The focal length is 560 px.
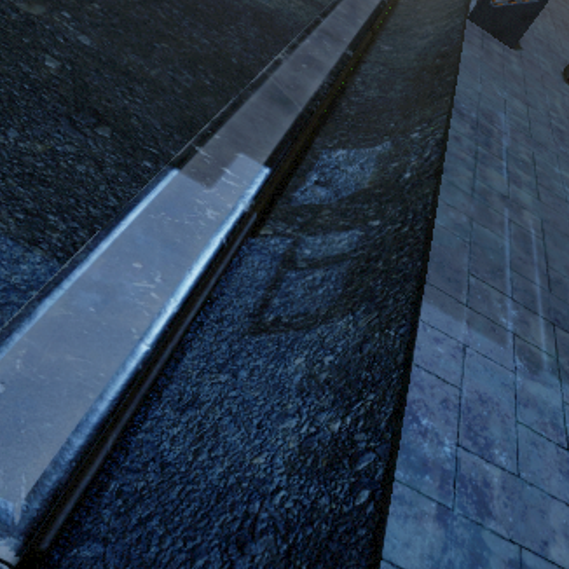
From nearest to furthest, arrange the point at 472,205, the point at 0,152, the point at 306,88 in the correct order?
the point at 0,152 → the point at 472,205 → the point at 306,88

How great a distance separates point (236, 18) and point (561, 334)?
6511mm

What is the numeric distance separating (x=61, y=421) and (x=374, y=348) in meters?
2.00

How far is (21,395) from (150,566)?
109 centimetres

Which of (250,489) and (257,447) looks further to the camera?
(257,447)

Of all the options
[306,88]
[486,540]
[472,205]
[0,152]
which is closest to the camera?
[486,540]

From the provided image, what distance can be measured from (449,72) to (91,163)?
17.9ft

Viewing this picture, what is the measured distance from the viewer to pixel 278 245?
5122mm

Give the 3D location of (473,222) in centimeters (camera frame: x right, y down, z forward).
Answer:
(171, -55, 491)

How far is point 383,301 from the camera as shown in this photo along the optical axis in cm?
416

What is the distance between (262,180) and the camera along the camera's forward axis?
4582 millimetres

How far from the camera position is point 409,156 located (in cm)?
623

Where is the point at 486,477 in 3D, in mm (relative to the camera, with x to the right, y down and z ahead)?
(1120, 1068, 2972)

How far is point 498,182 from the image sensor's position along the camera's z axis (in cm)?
574

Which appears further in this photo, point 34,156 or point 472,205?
point 472,205

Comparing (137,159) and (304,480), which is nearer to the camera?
(304,480)

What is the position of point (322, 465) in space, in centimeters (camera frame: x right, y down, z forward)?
(22, 103, 313)

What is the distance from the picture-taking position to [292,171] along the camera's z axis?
6.18 meters

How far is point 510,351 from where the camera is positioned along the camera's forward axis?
3.85 metres

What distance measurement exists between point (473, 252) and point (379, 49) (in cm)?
658

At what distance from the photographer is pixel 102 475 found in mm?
3226

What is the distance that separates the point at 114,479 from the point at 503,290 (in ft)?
10.3

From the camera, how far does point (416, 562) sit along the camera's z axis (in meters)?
2.46
